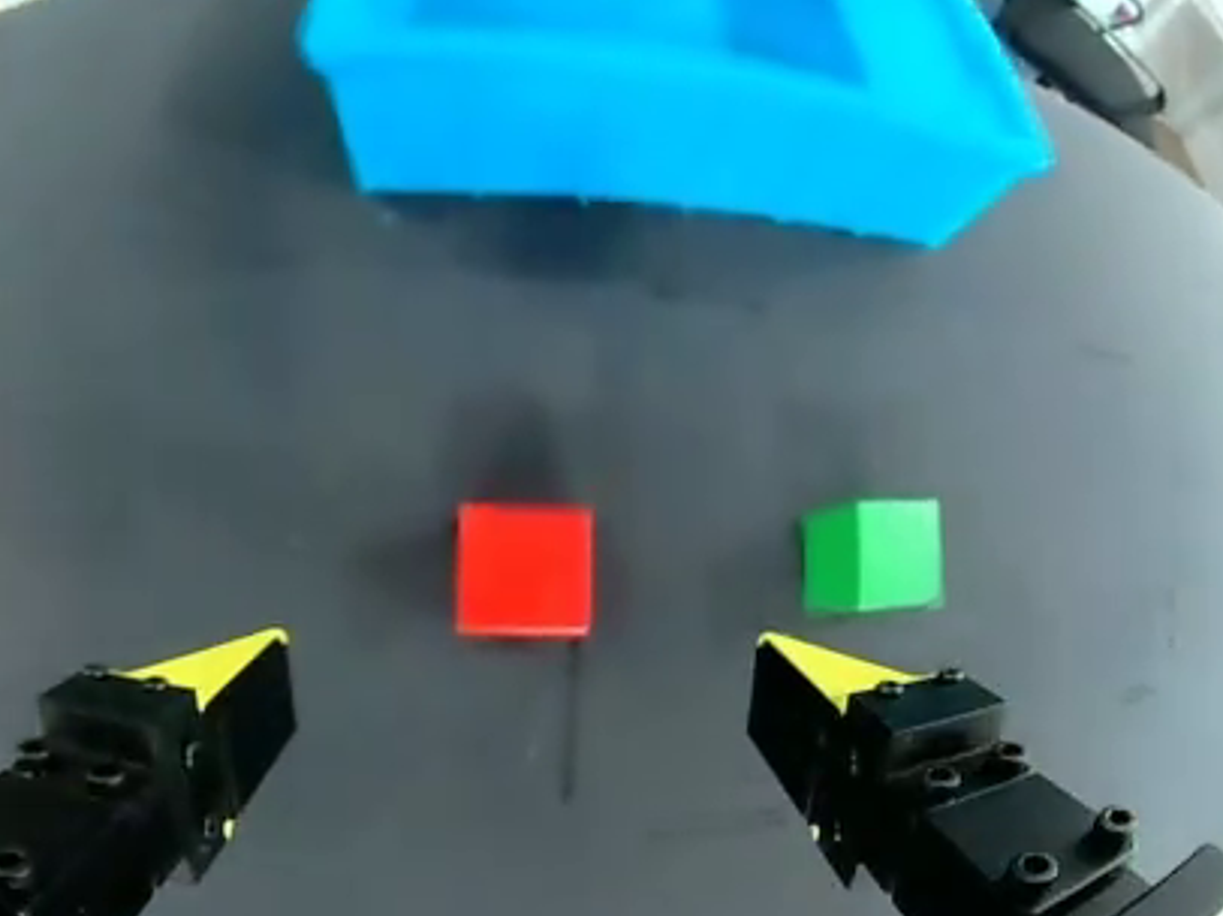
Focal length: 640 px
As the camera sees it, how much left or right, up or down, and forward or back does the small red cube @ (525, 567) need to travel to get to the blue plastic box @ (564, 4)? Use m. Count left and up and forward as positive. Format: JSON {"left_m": -0.017, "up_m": 0.205, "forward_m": 0.086}
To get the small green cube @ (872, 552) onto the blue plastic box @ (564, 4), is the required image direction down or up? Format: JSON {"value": "up"}
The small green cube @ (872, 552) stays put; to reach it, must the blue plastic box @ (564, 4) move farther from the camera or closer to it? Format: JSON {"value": "closer"}
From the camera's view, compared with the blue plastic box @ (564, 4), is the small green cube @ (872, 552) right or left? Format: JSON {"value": "right"}
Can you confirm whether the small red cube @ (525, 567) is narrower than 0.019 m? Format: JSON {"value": false}
